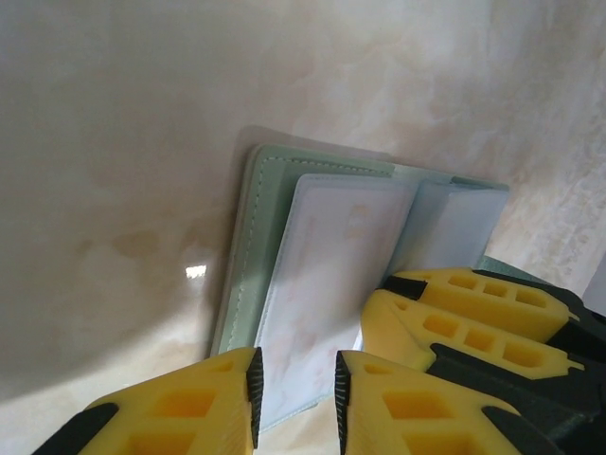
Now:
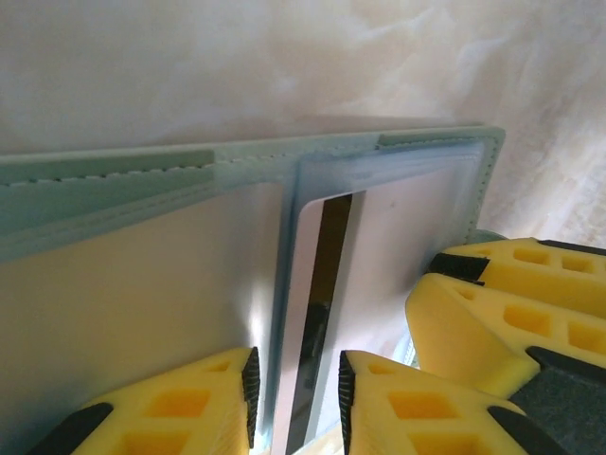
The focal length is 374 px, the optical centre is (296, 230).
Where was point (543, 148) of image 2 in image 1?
[512, 204]
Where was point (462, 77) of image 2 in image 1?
[472, 151]
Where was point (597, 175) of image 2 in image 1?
[545, 232]
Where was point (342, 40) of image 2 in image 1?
[420, 125]
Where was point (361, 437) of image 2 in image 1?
on the gripper
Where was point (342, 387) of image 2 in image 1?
on the gripper
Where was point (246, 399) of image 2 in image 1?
on the gripper
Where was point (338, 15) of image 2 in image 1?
[421, 112]
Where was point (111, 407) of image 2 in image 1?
on the gripper
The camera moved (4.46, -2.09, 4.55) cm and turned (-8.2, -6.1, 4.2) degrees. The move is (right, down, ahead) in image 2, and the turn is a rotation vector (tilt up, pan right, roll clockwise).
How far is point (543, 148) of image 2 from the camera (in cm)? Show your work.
In image 1: (512, 204)
Lens distortion: small
With the camera's turn undone = (512, 204) rotated by (8.2, 6.1, -4.2) degrees = (570, 126)
Shift in x = 570 - 543 = 27 px
Pixels from centre = 570 - 296 = 274 px
Depth = (focal length * move right - pixels from centre * move ahead) / shift = (374 * 4.46 - 274 * 4.55) / 27 = (1668.04 - 1246.7) / 27 = 421.34 / 27 = 15.6 cm
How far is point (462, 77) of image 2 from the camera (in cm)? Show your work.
In image 1: (472, 151)
Lens distortion: small
With the camera's turn undone = (472, 151) rotated by (8.2, 6.1, -4.2) degrees = (524, 70)
Shift in x = 524 - 462 = 62 px
Pixels from centre = 524 - 296 = 228 px
Depth = (focal length * move right - pixels from centre * move ahead) / shift = (374 * 4.46 - 228 * 4.55) / 62 = (1668.04 - 1037.4) / 62 = 630.64 / 62 = 10.2 cm
